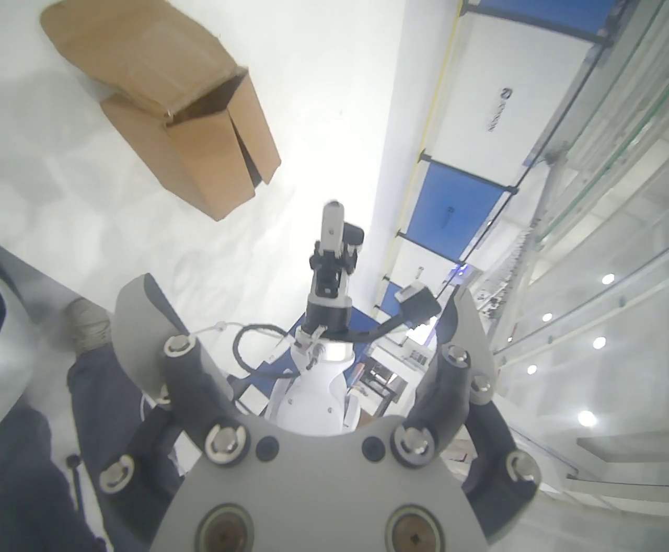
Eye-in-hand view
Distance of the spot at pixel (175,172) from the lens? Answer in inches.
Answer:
7.1 in
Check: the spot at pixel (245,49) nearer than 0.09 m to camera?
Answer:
no
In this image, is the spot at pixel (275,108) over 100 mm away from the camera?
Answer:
yes
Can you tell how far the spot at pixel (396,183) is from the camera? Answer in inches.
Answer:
118.4 in
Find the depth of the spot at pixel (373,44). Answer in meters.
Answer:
0.371 m
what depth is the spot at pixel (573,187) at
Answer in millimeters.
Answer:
4113 mm
